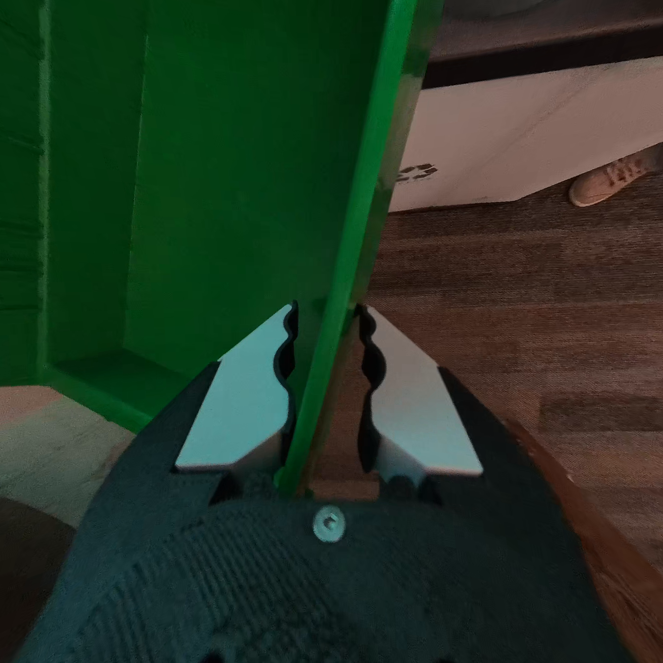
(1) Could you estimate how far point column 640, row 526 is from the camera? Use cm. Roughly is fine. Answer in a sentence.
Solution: The range from the camera to point column 640, row 526 is 115 cm.
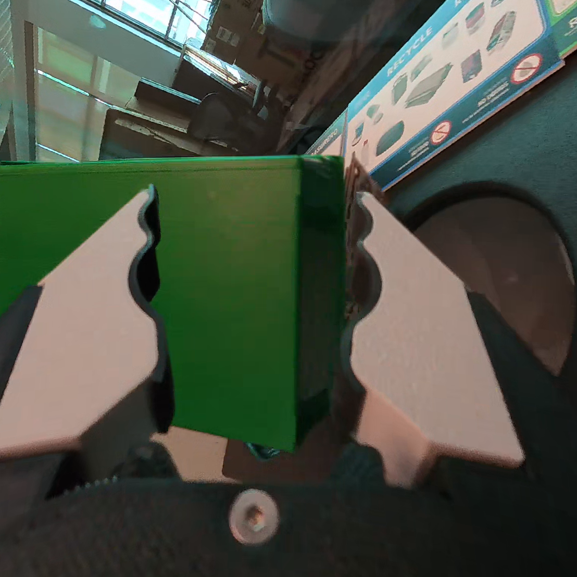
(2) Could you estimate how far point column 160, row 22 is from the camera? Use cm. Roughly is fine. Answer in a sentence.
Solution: The range from the camera to point column 160, row 22 is 377 cm.
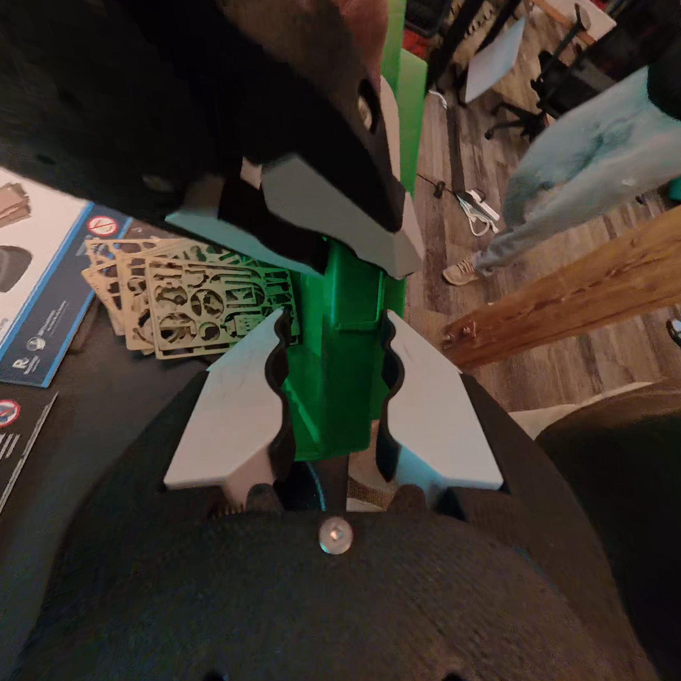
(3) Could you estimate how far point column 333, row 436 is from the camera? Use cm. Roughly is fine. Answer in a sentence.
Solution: The range from the camera to point column 333, row 436 is 14 cm.
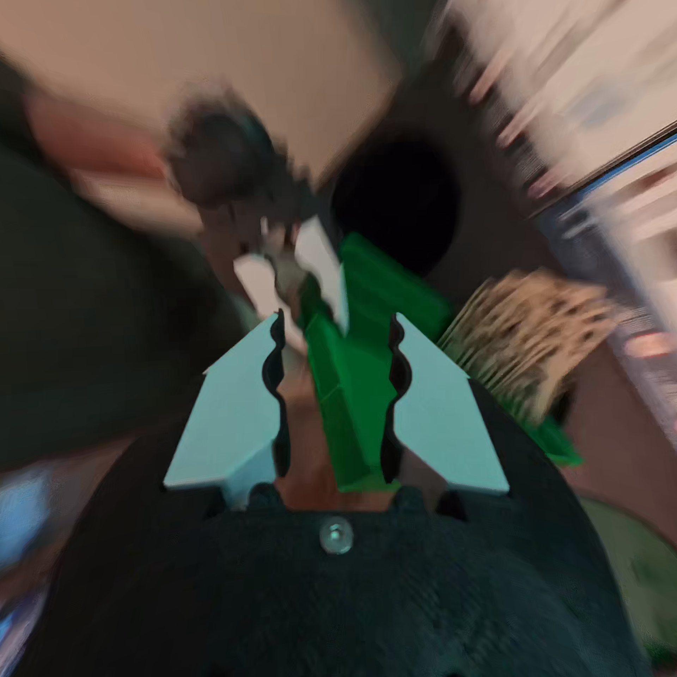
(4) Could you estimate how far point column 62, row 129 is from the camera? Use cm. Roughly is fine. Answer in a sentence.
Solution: The range from the camera to point column 62, row 129 is 27 cm.
